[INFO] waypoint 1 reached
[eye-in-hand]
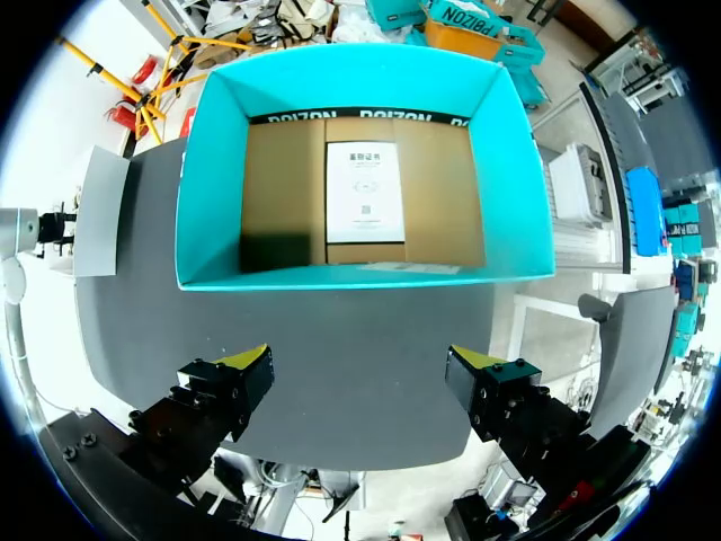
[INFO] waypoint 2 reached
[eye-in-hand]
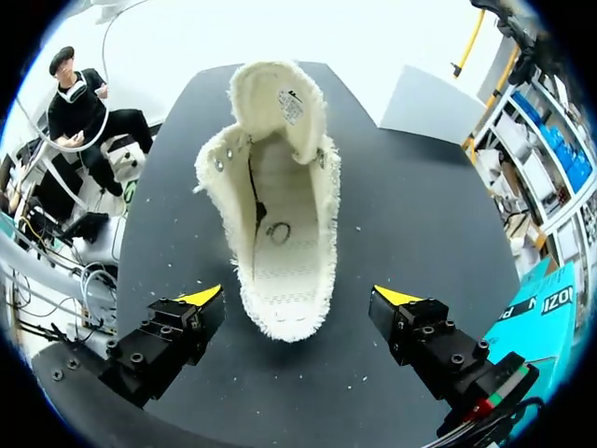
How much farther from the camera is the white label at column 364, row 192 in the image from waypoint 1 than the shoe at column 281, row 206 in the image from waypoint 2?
14.1 cm
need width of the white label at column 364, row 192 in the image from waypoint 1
11.2 cm
